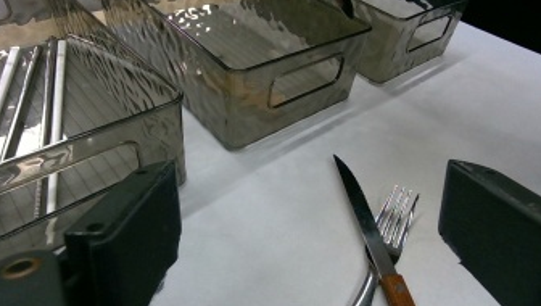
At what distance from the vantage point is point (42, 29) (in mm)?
369

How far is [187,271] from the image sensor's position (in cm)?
21.1

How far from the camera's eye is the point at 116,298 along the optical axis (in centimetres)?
6.6

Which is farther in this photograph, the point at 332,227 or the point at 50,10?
the point at 50,10

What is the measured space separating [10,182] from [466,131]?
0.36 metres

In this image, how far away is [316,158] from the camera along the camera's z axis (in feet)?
0.95

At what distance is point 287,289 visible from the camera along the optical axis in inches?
8.18

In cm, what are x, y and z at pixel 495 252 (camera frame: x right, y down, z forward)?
(5.0, 2.2, 7.5)

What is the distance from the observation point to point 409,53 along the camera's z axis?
382 millimetres

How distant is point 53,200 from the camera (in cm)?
22.9

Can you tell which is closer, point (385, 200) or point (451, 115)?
point (385, 200)

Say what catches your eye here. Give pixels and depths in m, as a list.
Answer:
- knife (369, 229): 0.237 m

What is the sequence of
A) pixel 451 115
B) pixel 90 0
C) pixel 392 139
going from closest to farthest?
pixel 392 139 < pixel 451 115 < pixel 90 0

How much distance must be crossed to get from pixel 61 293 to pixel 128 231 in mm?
16

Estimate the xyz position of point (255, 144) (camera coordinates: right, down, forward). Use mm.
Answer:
(-13, -7, 297)

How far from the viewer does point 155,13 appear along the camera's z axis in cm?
29.1

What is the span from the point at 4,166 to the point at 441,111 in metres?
0.36

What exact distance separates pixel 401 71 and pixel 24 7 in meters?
0.40
